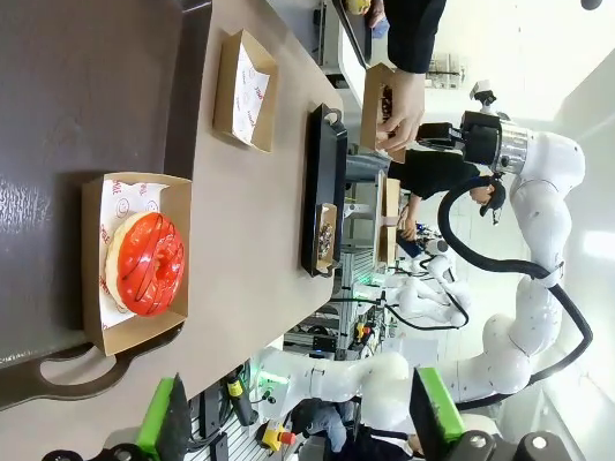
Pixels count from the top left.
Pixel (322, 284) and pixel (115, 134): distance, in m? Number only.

0.810

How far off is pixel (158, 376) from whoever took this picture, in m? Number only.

0.422

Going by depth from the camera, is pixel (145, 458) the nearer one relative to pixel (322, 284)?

yes

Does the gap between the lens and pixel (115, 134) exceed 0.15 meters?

yes

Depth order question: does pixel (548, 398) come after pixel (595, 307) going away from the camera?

yes

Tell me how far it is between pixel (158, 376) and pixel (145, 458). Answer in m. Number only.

0.368

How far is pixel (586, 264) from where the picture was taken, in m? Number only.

2.776

